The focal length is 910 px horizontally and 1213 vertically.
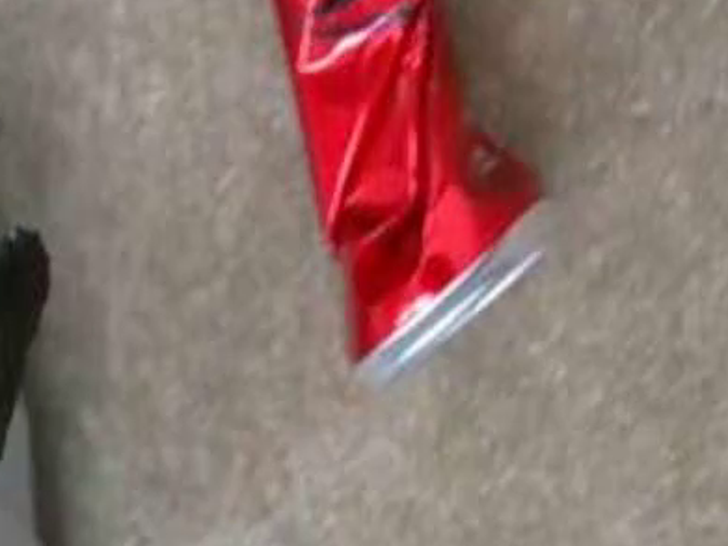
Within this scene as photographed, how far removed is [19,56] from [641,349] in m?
0.195

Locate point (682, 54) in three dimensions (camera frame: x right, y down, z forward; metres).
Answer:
(0.077, -0.040, 0.221)

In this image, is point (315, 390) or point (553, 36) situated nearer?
point (553, 36)

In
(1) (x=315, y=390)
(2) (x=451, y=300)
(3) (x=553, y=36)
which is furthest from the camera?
(1) (x=315, y=390)

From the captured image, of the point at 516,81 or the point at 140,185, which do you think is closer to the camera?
the point at 516,81

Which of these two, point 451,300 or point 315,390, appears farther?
point 315,390

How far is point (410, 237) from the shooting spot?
0.654 ft

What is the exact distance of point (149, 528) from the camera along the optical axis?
0.979 ft

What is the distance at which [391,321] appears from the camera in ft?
0.650

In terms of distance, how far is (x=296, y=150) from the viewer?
0.845ft

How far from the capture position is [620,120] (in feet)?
0.751

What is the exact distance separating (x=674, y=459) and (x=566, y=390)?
31 mm

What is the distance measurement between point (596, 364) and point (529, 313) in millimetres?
20

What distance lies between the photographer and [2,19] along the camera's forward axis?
280 millimetres

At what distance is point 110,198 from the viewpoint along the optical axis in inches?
11.01

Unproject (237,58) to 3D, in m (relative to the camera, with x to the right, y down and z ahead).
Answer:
(-0.036, -0.046, 0.258)

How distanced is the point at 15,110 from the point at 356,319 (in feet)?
0.463

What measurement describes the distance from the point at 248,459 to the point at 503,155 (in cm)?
11.8

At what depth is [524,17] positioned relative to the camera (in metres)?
0.231

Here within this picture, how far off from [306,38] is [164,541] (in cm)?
15.3

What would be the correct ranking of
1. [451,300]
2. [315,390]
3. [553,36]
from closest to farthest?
[451,300]
[553,36]
[315,390]

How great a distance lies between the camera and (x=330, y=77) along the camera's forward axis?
0.656ft

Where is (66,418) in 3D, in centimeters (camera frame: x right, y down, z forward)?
(-9.9, 3.6, 30.1)
